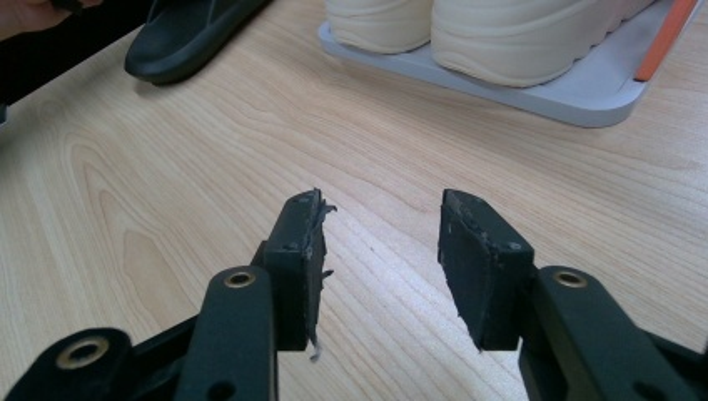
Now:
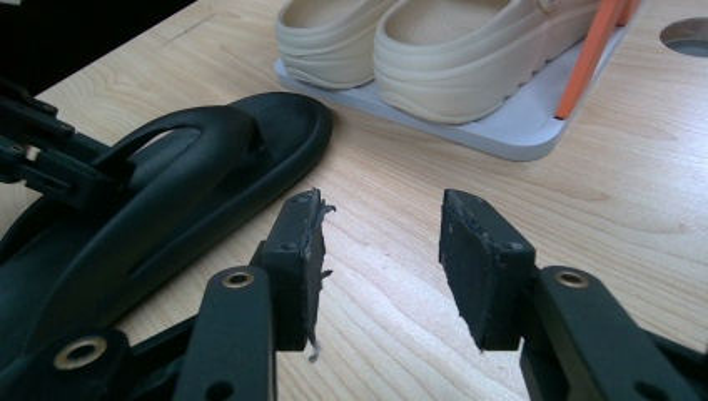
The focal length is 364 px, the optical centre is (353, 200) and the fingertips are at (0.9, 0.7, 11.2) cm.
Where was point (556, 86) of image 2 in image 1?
[635, 46]
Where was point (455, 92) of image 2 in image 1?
[523, 51]
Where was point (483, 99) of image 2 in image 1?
[554, 59]
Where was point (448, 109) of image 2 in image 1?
[514, 70]
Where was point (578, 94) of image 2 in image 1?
[664, 53]
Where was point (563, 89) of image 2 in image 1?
[646, 48]
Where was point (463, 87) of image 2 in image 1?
[533, 45]
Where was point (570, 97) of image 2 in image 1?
[654, 57]
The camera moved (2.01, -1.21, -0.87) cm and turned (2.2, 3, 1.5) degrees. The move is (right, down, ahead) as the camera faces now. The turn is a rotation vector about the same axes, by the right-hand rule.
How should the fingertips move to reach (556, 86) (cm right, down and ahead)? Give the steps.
Match in image 1: (635, 46)
Lens distortion: small
Corrected for the turn = (635, 46) rotated by (-2.2, -3, -1.5) degrees = (598, 61)
Parallax in x = 598 − 556 = 42 px
Pixels from centre = 598 − 353 = 245 px
Depth = (focal length × move right − pixels from centre × move ahead) ÷ parallax = (364 × 2.01 − 245 × (-0.87)) ÷ 42 = (731.64 − (-213.15)) ÷ 42 = 944.79 ÷ 42 = 22.5 cm
Right of the camera ≈ 12.7 cm
Down from the camera ≈ -7.1 cm
Offset = (right, down, depth) − fingertips = (12.7, -7.1, 22.5) − (0.9, 0.7, 11.2) = (11.8, -7.8, 11.3) cm
Between the fingers? no
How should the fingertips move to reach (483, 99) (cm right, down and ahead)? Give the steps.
Match in image 1: (554, 59)
Lens distortion: small
Corrected for the turn = (554, 59) rotated by (-2.2, -3, -1.5) degrees = (524, 74)
Parallax in x = 524 − 483 = 41 px
Pixels from centre = 524 − 353 = 171 px
Depth = (focal length × move right − pixels from centre × move ahead) ÷ parallax = (364 × 2.01 − 171 × (-0.87)) ÷ 41 = (731.64 − (-148.77)) ÷ 41 = 880.41 ÷ 41 = 21.5 cm
Right of the camera = (x − centre x) × depth ÷ focal length = (483 − 353) × 21.5 ÷ 364 = 7.7 cm
Down from the camera = (y − centre y) × depth ÷ focal length = (99 − 200) × 21.5 ÷ 364 = -6.0 cm
Offset = (right, down, depth) − fingertips = (7.7, -6.0, 21.5) − (0.9, 0.7, 11.2) = (6.8, -6.7, 10.3) cm
Between the fingers? no
